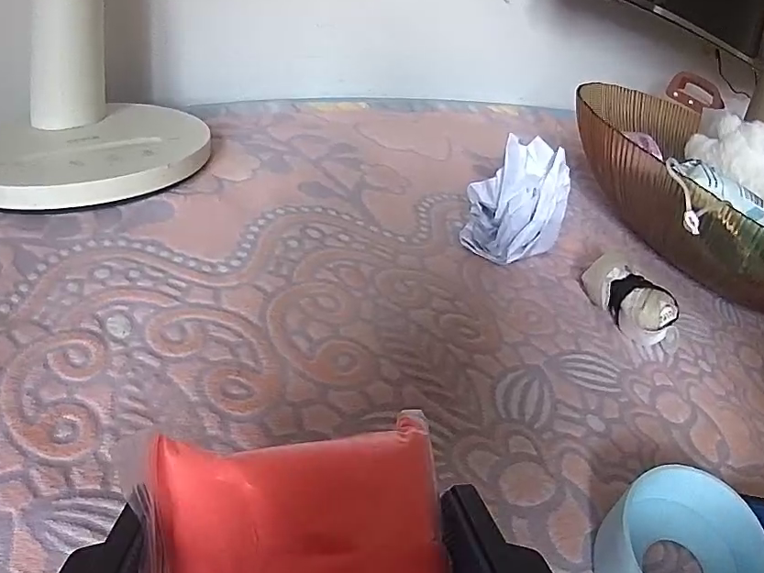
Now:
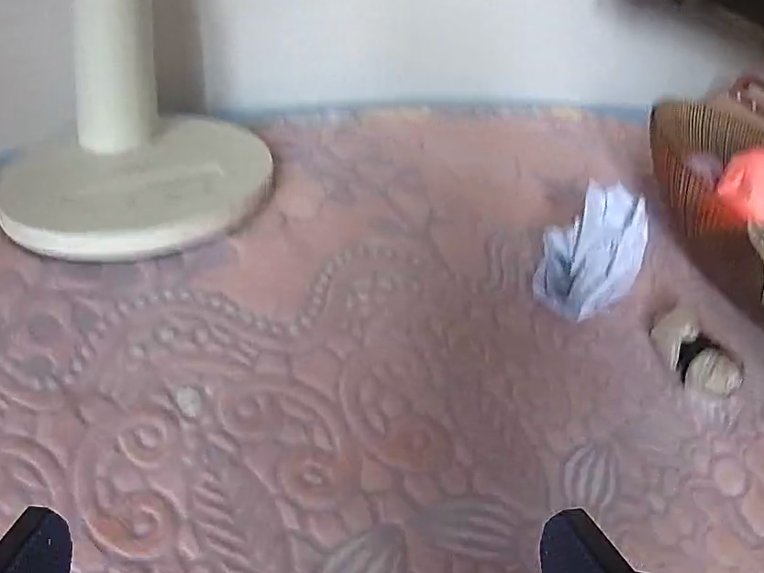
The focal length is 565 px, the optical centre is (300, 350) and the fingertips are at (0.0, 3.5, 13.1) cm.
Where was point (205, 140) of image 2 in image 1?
[149, 118]
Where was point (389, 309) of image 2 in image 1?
[317, 254]
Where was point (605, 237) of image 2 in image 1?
[527, 185]
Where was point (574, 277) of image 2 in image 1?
[499, 223]
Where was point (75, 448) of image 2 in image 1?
[6, 366]
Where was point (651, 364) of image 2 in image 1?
[584, 307]
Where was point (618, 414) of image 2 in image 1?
[551, 346]
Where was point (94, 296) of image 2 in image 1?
[35, 243]
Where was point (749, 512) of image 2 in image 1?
[698, 440]
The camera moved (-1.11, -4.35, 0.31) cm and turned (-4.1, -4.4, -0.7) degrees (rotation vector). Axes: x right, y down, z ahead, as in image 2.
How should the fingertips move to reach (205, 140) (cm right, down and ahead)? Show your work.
In image 1: (149, 118)
Lens distortion: too large to triangulate
Estimated depth ≈ 31.5 cm
Right of the camera ≈ -5.6 cm
Down from the camera ≈ -12.4 cm
Offset = (right, down, depth) − fingertips = (-5.6, -12.4, 31.5) − (0.0, 3.5, 13.1) = (-5.6, -15.9, 18.4) cm
Would closing now pinch that exact spot? no
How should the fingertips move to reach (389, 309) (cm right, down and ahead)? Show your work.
In image 1: (317, 254)
Lens distortion: small
Without the rotation = (317, 254) rotated by (4.1, 4.4, 0.7) degrees = (363, 212)
Parallax in y = 212 − 309 = -97 px
Pixels from centre = 212 − 350 = -138 px
Depth = (focal length × move down − pixels from centre × move ahead) ÷ parallax = (565 × (-4.35) − (-138) × 0.31) ÷ (-97) = (-2457.75 − (-42.78)) ÷ (-97) = -2414.97 ÷ (-97) = 24.9 cm
Right of the camera = (x − centre x) × depth ÷ focal length = (389 − 300) × 24.9 ÷ 565 = 3.9 cm
Down from the camera = (y − centre y) × depth ÷ focal length = (309 − 350) × 24.9 ÷ 565 = -1.8 cm
Offset = (right, down, depth) − fingertips = (3.9, -1.8, 24.9) − (0.0, 3.5, 13.1) = (3.9, -5.3, 11.8) cm
Would closing now pinch that exact spot? no
